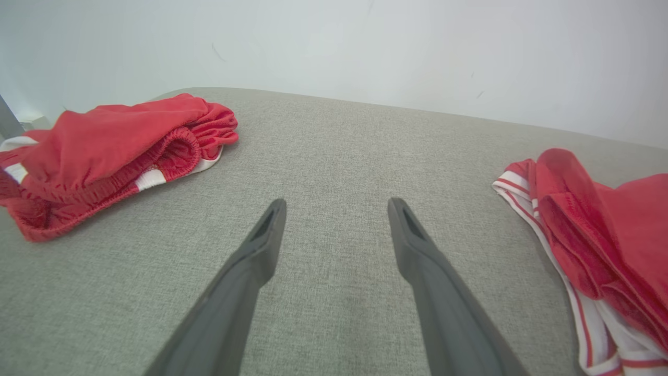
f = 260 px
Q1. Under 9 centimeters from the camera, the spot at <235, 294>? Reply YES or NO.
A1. YES

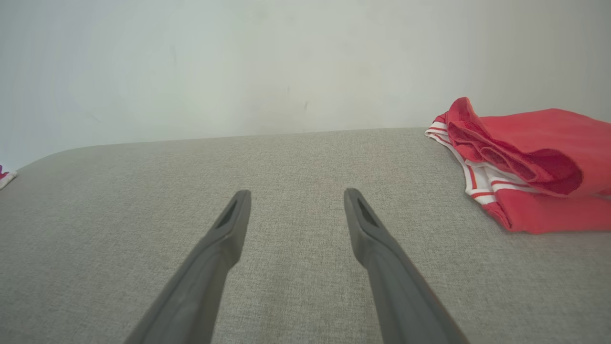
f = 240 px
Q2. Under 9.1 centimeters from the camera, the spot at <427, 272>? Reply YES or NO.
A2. NO

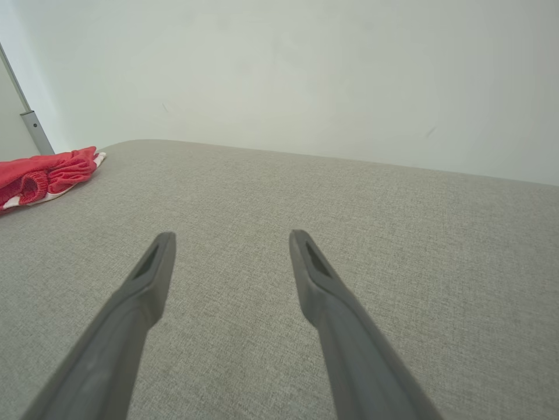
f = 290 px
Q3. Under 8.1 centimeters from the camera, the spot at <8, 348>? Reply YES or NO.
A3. NO

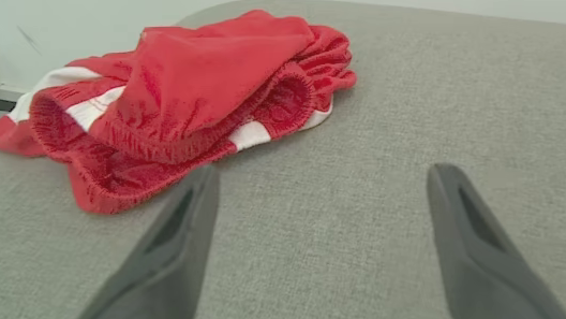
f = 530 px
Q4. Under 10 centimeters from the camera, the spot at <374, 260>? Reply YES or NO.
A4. NO

